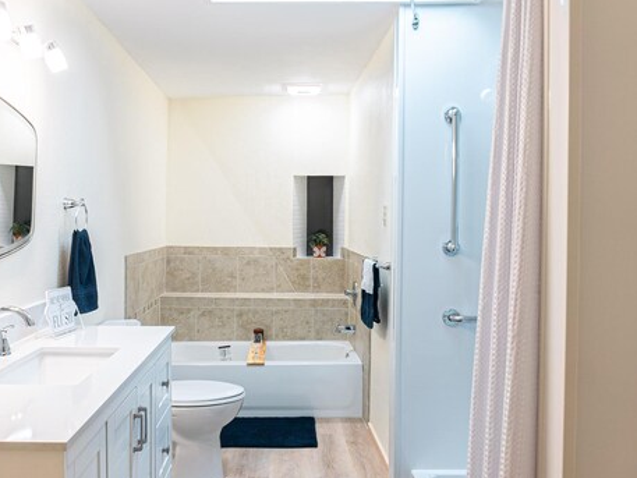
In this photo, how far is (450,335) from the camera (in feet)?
9.37

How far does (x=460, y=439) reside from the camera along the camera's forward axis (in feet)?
9.46

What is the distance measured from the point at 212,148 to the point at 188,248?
877 mm

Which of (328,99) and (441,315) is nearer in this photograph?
(441,315)

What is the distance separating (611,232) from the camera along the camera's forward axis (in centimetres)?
107

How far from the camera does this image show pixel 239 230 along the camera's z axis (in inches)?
191

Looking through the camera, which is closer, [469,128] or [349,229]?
[469,128]

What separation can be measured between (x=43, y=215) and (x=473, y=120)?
2.00m

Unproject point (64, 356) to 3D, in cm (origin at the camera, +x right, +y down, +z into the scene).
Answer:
(-88, 41, 194)

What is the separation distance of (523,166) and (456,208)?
1.65 metres

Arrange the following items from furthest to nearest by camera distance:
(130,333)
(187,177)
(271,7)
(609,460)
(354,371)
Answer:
(187,177), (354,371), (271,7), (130,333), (609,460)

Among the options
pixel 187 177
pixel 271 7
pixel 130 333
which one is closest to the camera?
pixel 130 333

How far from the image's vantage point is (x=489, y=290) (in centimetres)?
136

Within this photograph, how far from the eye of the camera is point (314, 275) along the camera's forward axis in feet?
15.9

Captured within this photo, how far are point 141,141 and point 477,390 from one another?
3105 millimetres

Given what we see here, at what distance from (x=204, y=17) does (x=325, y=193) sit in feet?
8.26

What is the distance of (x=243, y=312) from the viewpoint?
4.67 meters

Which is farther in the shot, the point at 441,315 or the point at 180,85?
the point at 180,85

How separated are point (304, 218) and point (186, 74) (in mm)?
1684

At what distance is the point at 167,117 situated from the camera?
15.6 ft

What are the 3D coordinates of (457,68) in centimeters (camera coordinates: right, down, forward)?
(68, -83, 283)

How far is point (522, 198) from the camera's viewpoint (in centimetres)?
116

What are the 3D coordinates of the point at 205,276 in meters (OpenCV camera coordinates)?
(-0.96, 0.32, 4.81)
